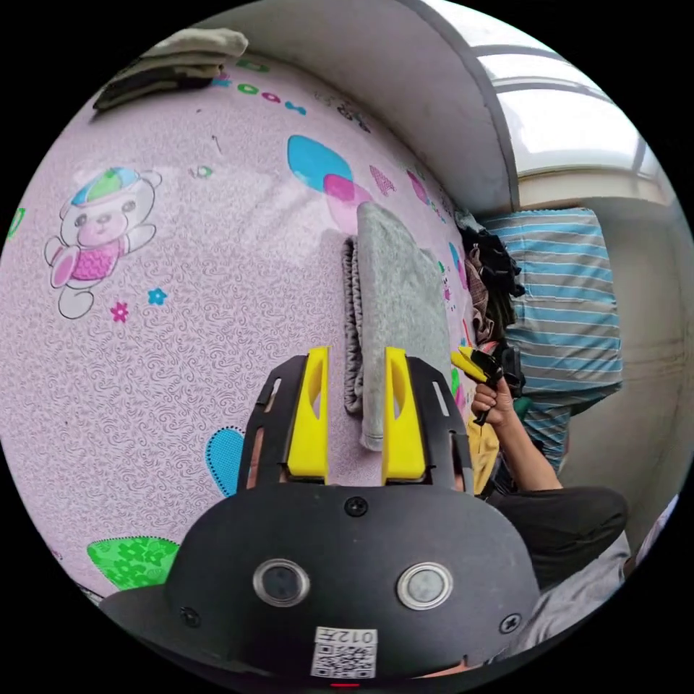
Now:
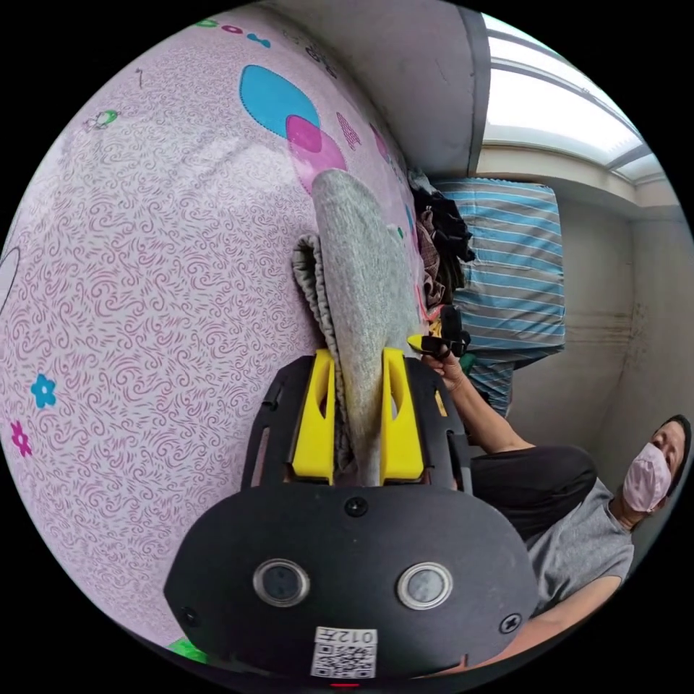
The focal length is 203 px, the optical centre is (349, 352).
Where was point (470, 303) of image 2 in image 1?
[525, 341]
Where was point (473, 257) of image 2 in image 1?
[523, 292]
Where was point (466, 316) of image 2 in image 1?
[522, 356]
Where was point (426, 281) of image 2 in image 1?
[475, 317]
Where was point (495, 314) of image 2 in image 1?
[551, 353]
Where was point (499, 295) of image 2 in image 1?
[554, 331]
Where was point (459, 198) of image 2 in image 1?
[508, 234]
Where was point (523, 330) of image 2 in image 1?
[579, 369]
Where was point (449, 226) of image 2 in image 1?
[496, 262]
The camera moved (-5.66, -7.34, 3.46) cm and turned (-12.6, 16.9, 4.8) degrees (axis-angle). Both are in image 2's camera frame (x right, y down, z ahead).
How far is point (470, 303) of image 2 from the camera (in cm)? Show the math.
In image 1: (525, 341)
Lens distortion: too large to triangulate
Estimated depth ≈ 138.4 cm
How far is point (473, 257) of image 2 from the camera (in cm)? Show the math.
In image 1: (523, 292)
Lens distortion: too large to triangulate
Estimated depth ≈ 103.0 cm
